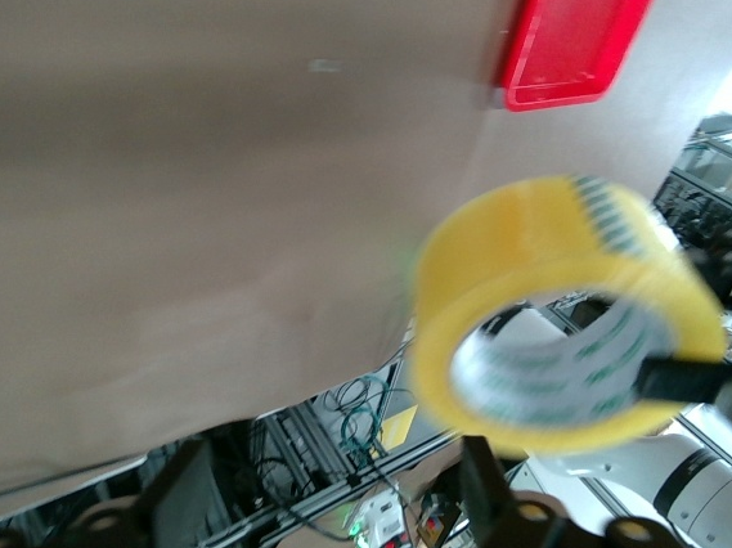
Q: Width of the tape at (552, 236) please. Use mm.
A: Probably around 164 mm.
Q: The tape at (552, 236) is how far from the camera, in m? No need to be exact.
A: Maybe 0.26 m.
